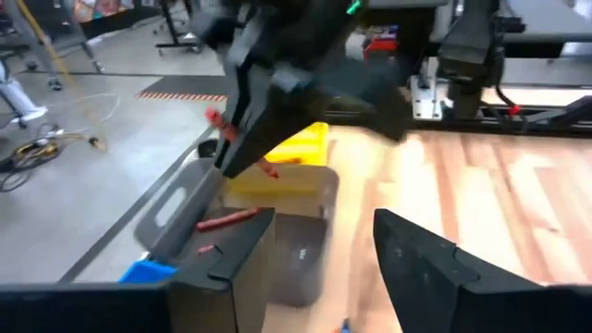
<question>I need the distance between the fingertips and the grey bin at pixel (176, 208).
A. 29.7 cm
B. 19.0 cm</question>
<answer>A.</answer>
